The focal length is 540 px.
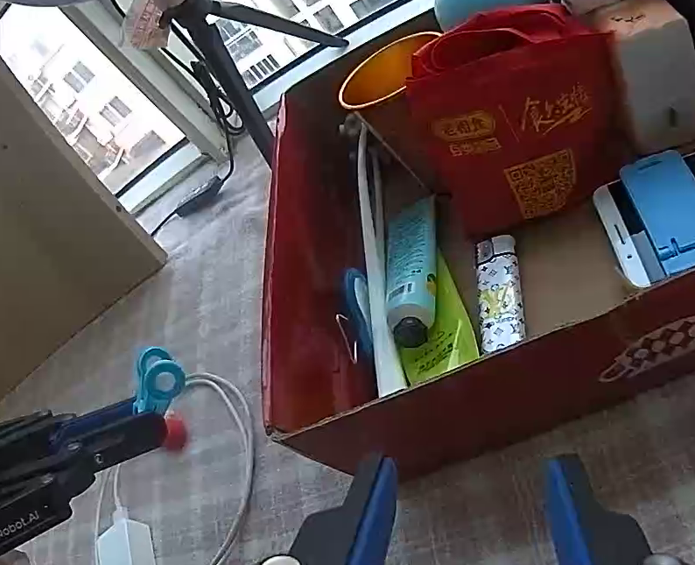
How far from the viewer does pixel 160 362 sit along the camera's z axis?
9.99 inches

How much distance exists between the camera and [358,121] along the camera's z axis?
1.148 ft

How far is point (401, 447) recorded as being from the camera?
0.679ft

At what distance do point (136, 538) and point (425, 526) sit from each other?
0.22m

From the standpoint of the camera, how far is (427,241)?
29.1cm

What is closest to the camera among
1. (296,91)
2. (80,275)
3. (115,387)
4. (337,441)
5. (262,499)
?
(337,441)

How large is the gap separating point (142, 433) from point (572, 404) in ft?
0.63

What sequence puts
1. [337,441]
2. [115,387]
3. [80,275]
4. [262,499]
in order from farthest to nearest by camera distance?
[80,275] > [115,387] > [262,499] > [337,441]

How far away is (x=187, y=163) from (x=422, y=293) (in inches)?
16.24

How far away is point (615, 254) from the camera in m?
0.23

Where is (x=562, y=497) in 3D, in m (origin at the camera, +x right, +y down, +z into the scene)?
(0.041, 0.042, 0.092)

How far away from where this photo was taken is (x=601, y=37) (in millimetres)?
210

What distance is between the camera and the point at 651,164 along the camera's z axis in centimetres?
23.8

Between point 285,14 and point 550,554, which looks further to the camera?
point 285,14

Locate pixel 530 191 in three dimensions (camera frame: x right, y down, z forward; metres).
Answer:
(0.090, -0.047, 0.255)

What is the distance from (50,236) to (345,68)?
0.35 meters

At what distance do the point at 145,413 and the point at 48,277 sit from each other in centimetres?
37.5

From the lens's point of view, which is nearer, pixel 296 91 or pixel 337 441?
pixel 337 441

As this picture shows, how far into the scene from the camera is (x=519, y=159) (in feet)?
0.80

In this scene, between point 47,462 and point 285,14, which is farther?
point 285,14

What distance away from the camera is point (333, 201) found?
0.34 m

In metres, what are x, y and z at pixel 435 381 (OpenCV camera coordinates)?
(0.027, 0.031, 0.164)

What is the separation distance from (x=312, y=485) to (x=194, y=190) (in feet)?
1.25
